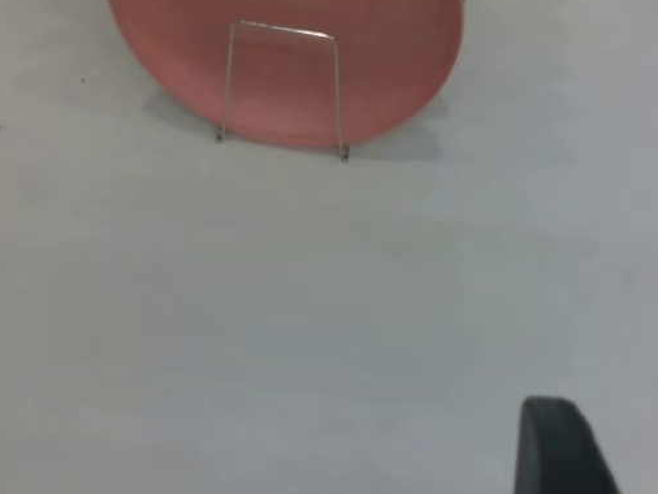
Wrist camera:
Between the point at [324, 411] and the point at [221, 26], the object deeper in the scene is the point at [221, 26].
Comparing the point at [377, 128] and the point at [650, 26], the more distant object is the point at [650, 26].
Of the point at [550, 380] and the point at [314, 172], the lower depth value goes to the point at [550, 380].
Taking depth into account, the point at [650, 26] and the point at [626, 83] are 2.7 inches apart.
